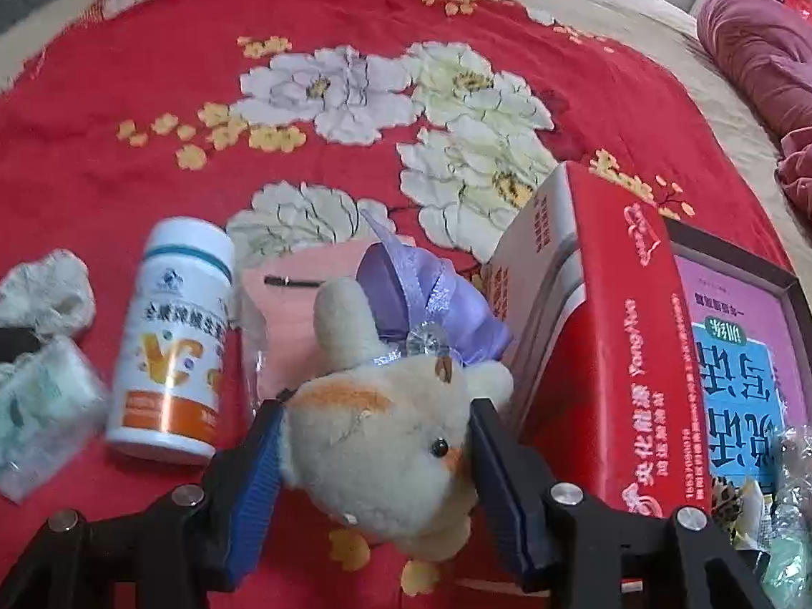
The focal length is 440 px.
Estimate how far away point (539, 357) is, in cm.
15.3
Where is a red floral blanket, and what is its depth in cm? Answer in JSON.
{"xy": [270, 100], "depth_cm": 32.3}
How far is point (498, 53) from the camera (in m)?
0.419
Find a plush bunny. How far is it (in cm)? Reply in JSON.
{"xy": [373, 439], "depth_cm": 9.7}
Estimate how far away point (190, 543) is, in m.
0.064
